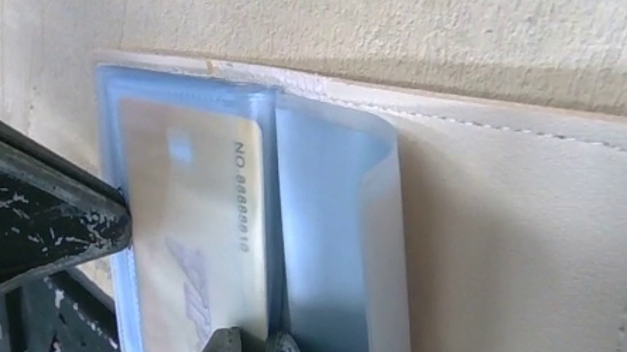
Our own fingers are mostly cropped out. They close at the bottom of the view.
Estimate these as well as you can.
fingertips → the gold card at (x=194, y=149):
5 cm
